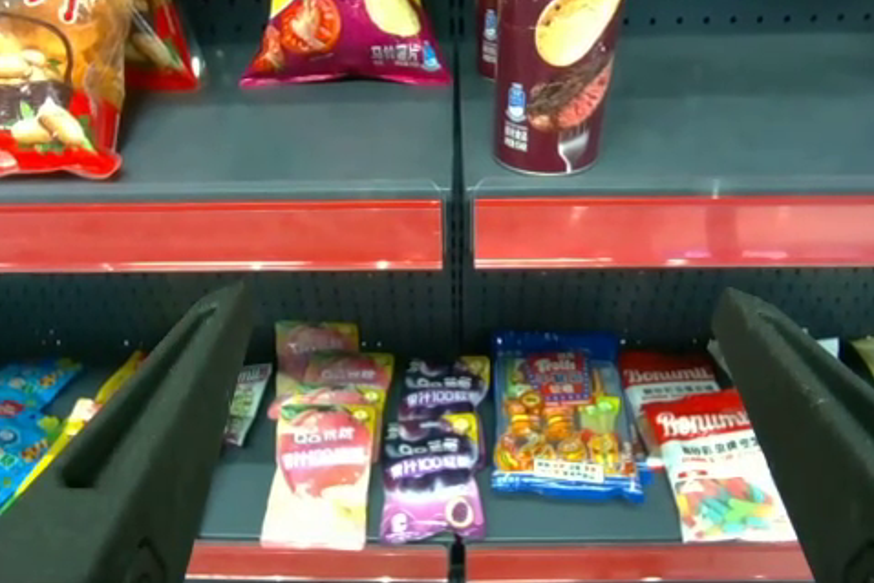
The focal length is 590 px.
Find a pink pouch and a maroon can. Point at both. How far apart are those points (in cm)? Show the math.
Pink pouch: at (339, 37), depth: about 44.7 cm
Maroon can: at (558, 28), depth: about 29.8 cm
Offset in the image plane: about 15.6 cm
Depth offset = 44.7 - 29.8 = 14.9 cm
Total distance = sqrt(offset in the image plane^2 + depth offset^2) = sqrt(15.6^2 + 14.9^2) = 21.6 cm
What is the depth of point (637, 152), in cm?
35.5
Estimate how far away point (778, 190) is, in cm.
32.3
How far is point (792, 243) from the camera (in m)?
0.334
